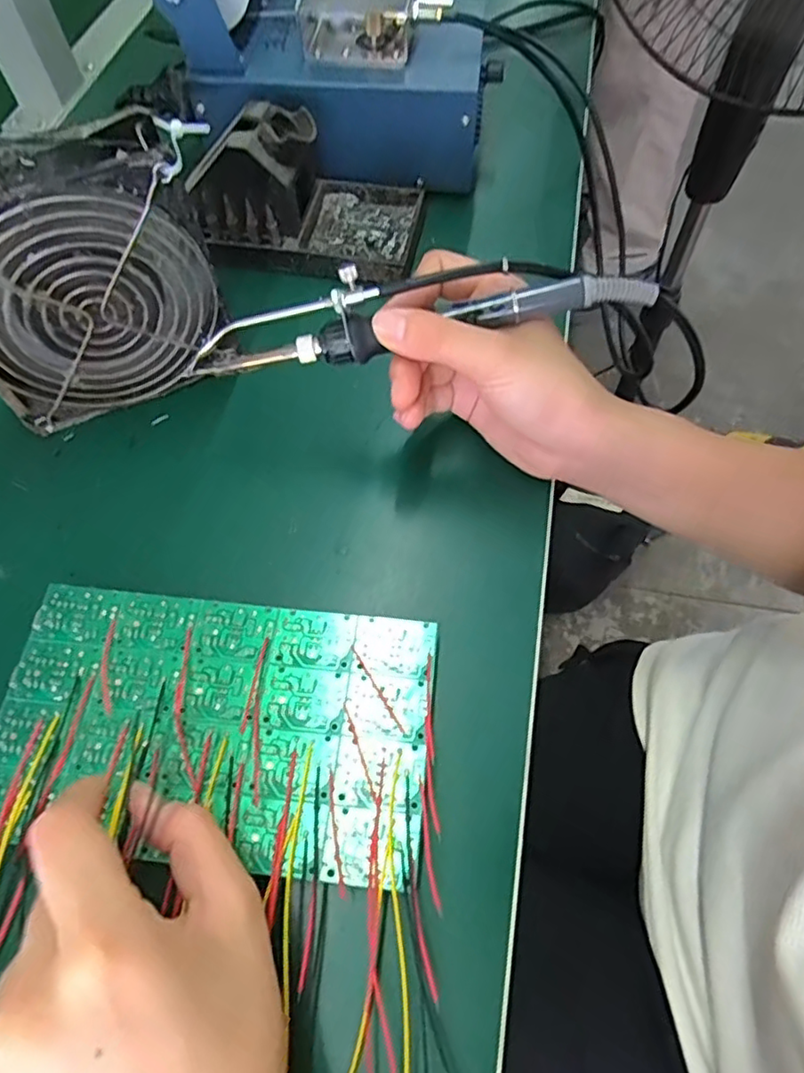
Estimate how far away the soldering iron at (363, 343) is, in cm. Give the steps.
Edges: (185, 373), (658, 284)
Real size parallel to the image plane ≈ 21.0 cm
Size in pixels = sqrt((658 - 185)^2 + (373 - 284)^2) = 481 px
Focal length ≈ 610 px
Distance = focal length * real size / size in pixels = 610 * 21.0 / 481 = 26.6 cm
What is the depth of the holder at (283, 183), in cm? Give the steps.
Edges: (193, 169), (416, 247)
Real size parallel to the image plane ≈ 14.4 cm
Size in pixels = sqrt((416 - 193)^2 + (247 - 169)^2) = 236 px
Distance = focal length * real size / size in pixels = 610 * 14.4 / 236 = 37.2 cm
